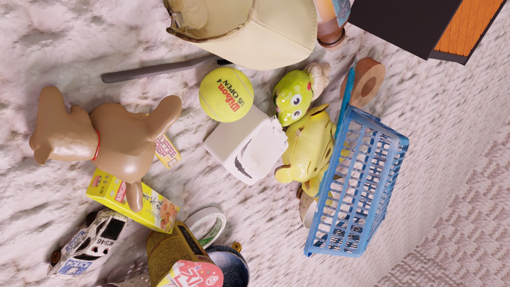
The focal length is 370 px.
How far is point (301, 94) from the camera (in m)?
0.54
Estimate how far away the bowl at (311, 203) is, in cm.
81.4
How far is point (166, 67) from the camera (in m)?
0.39
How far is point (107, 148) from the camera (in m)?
0.29
